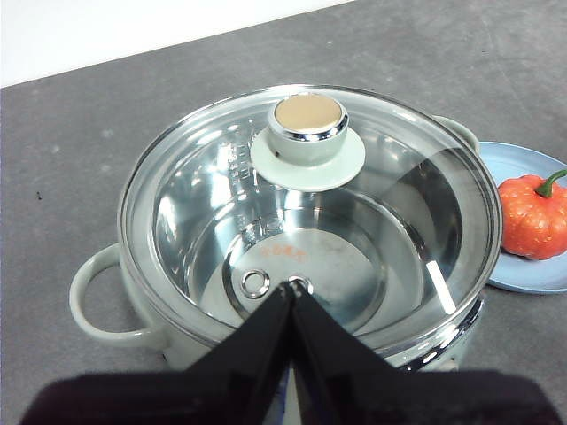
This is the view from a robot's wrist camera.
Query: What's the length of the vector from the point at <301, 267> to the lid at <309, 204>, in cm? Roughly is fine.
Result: around 6 centimeters
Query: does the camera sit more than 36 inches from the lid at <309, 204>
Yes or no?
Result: no
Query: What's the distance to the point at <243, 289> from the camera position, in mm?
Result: around 351 millimeters
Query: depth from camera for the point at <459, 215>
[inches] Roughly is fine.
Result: around 10 inches
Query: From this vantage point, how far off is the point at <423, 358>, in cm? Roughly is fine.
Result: around 20 centimeters
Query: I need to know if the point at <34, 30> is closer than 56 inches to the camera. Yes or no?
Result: yes
